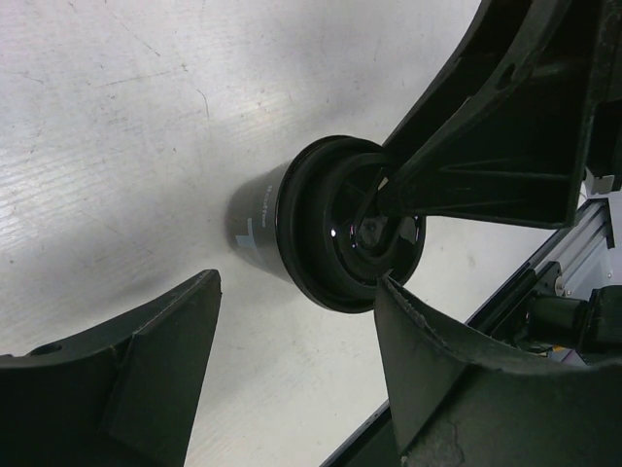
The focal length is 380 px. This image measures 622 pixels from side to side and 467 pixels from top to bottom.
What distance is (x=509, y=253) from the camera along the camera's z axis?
1.548 ft

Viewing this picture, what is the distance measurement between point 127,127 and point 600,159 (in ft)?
0.772

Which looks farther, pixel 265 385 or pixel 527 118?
pixel 265 385

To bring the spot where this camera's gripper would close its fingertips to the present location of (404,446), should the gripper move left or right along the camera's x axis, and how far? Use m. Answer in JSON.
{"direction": "right", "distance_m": 0.030}

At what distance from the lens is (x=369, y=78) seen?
1.086ft

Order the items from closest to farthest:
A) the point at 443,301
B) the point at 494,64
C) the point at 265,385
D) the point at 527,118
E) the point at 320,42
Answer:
the point at 527,118, the point at 494,64, the point at 265,385, the point at 320,42, the point at 443,301

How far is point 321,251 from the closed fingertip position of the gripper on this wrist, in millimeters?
26

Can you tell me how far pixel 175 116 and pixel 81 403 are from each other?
0.209m

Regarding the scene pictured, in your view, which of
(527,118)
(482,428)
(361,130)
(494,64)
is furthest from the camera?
(361,130)

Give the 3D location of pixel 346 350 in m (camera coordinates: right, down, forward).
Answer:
(0.032, 0.095, 0.322)

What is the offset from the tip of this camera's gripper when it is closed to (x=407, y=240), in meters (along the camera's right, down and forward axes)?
(0.058, -0.016, 0.055)

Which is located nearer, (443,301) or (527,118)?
(527,118)

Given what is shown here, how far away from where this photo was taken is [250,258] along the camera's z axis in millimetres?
253

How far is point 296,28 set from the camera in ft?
0.942

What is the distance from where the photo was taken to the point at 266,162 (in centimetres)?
27.5

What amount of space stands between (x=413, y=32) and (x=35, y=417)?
40.4 cm

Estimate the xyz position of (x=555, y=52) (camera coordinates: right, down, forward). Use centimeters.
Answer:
(8.1, -6.1, 12.4)

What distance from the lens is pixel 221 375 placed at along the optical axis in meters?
0.258

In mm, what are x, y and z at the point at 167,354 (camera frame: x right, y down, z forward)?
(-36, 30, 97)

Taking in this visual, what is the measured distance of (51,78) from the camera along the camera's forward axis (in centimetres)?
20.0

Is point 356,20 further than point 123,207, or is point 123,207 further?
point 356,20

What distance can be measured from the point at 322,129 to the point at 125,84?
0.469ft

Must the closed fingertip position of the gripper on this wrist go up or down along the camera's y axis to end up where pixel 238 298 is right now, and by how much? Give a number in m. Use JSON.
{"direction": "down", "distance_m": 0.024}

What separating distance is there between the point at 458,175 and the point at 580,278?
1.881 ft

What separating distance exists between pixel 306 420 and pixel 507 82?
269 mm

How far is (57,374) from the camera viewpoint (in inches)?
2.20

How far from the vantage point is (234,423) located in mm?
264
